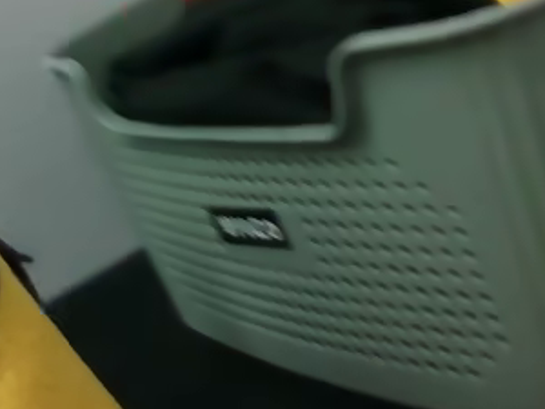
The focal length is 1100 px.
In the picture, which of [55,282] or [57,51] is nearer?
[57,51]

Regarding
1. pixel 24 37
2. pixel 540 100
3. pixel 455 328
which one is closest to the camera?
pixel 540 100

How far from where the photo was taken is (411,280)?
0.439 meters

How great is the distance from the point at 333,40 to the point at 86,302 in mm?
366

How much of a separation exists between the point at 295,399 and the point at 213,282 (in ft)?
0.248

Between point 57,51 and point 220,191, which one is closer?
point 220,191

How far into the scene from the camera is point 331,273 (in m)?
0.475

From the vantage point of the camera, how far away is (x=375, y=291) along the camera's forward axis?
0.461m

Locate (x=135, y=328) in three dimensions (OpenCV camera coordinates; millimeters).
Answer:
(-85, 77, 676)

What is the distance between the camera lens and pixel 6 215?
752 mm

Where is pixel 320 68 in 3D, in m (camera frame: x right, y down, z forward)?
(0.018, -0.052, 0.419)

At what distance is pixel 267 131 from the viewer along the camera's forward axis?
1.453ft

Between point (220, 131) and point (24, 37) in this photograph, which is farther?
point (24, 37)

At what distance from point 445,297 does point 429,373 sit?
50 millimetres

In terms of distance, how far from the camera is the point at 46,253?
2.528 ft

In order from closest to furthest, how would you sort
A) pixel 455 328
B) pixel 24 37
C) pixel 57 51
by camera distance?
pixel 455 328, pixel 57 51, pixel 24 37

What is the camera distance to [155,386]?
1.970 feet

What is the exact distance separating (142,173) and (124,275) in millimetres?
212

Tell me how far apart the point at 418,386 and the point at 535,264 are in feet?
0.348

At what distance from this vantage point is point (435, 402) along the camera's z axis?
0.478 metres

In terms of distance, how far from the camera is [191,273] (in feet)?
1.924

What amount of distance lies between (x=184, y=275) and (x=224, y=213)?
94 mm

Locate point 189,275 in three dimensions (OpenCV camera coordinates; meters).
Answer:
(-0.044, 0.038, 0.591)
